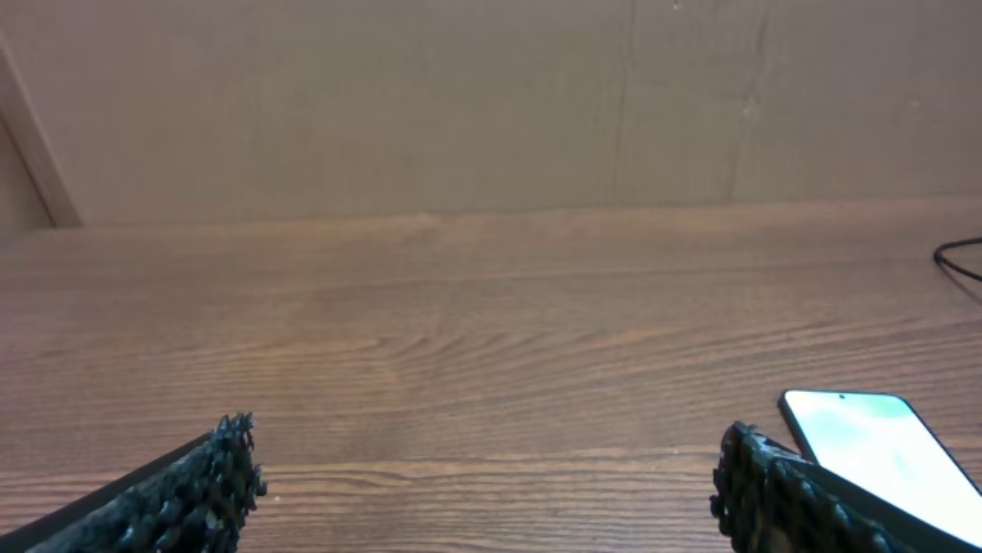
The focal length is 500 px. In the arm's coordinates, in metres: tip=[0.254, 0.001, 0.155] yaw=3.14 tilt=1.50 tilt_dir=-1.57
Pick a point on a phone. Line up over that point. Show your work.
Phone: pixel (861, 430)
Going straight down, the gripper lands: below the image
Gap right in the image ≈ 0.221 m
Gap up in the image ≈ 0.144 m
Image right, in the arm's axes = (cos(yaw), sin(yaw)) = (cos(3.14), sin(3.14)) = (-1.000, 0.002)
Image up, in the arm's axes = (-sin(yaw), cos(yaw)) = (-0.002, -1.000)
Move = gap right · image right + gap up · image up = 0.221 · (-1.000, 0.002) + 0.144 · (-0.002, -1.000) = (-0.221, -0.144) m
Goal = tip + move = (0.254, 0.001) + (-0.221, -0.144) = (0.033, -0.143) m
Distance to move = √((-0.221)² + (-0.144)²) = 0.264 m
Lined up before the move (within 0.02 m)? 0.264 ≥ 0.02, so no
